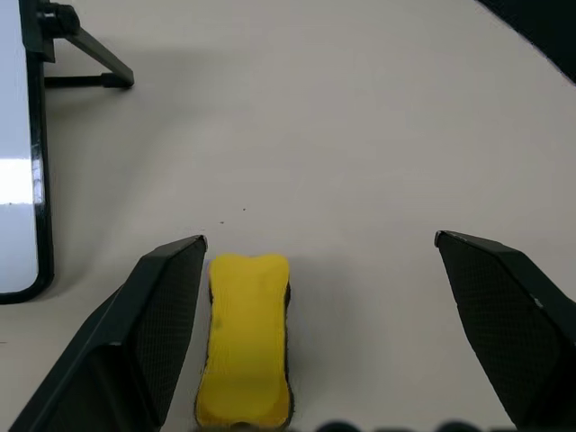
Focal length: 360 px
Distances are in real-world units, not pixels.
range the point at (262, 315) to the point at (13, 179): 13 cm
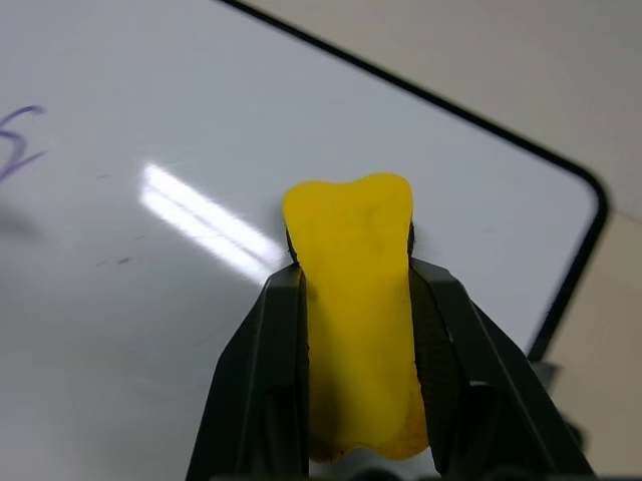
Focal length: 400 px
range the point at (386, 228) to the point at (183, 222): 6 cm
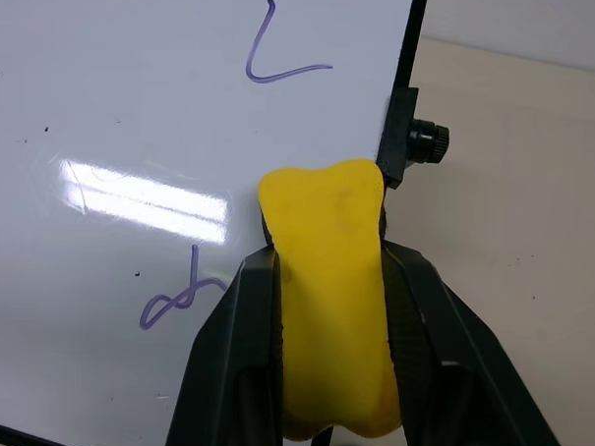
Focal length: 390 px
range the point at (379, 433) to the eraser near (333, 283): 3 cm
